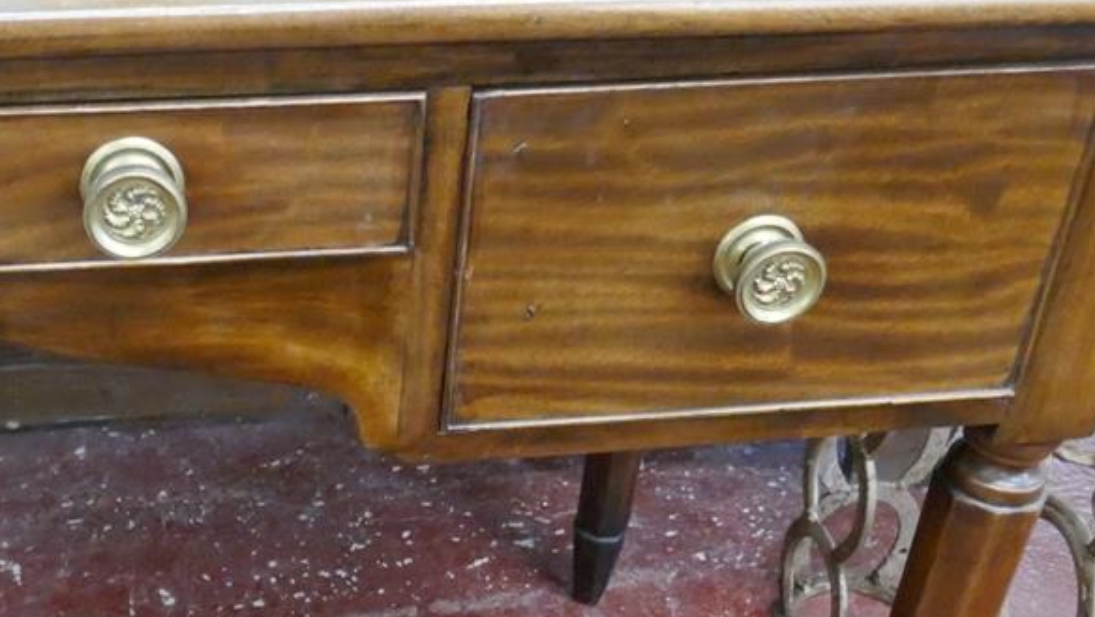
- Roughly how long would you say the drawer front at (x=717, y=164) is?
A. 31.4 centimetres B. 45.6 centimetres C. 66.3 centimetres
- A
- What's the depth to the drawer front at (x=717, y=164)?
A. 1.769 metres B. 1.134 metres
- B
